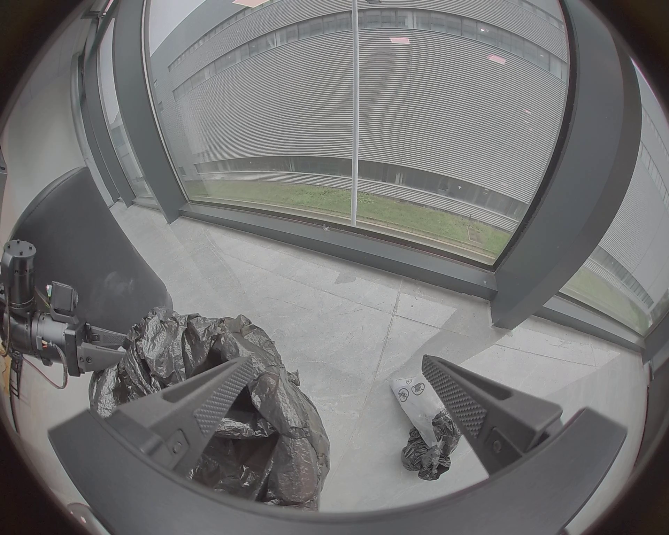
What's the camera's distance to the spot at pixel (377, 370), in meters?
0.326 meters

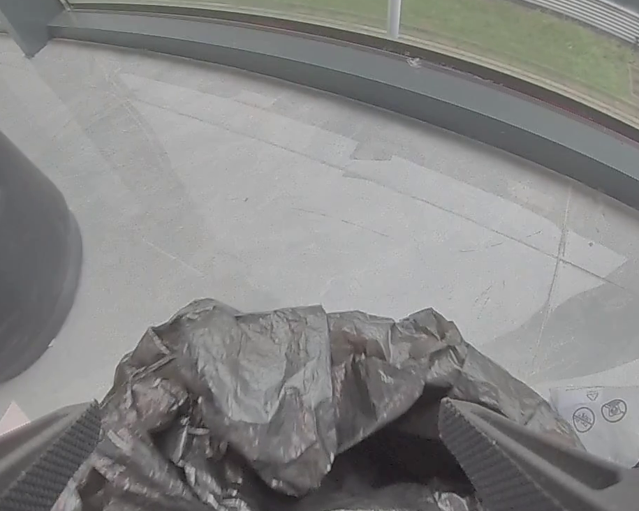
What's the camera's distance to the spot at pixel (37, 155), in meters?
0.510 meters

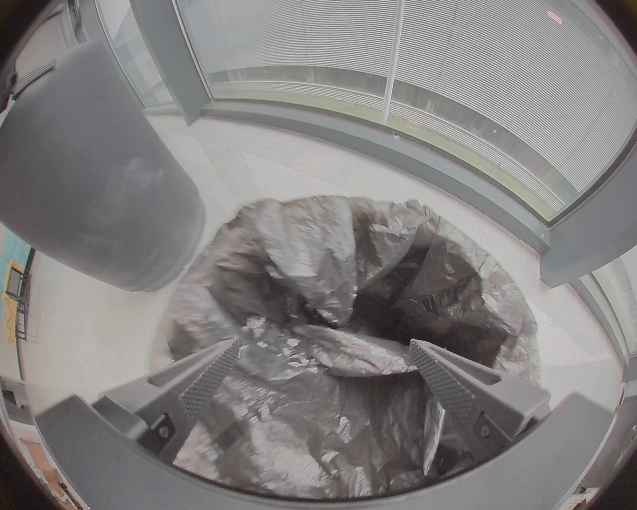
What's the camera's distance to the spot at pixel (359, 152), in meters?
0.456 meters

